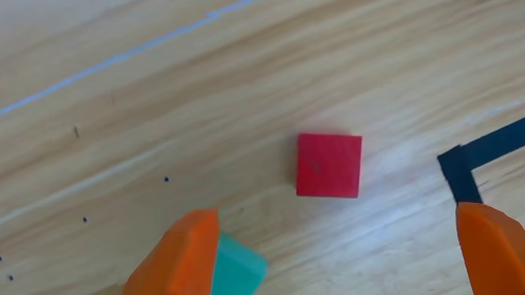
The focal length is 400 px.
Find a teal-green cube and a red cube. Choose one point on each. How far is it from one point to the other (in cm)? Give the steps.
Teal-green cube: at (239, 271), depth ≈ 26.2 cm
Red cube: at (329, 157), depth ≈ 26.8 cm
Gap across the image ≈ 9.5 cm
Depth gap = 26.8 - 26.2 = 0.6 cm
Distance = sqrt(gap across the image^2 + depth gap^2) = sqrt(9.5^2 + 0.6^2) = 9.5 cm
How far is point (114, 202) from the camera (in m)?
0.29
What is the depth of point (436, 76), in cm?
29.1
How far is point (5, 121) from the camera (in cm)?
28.1
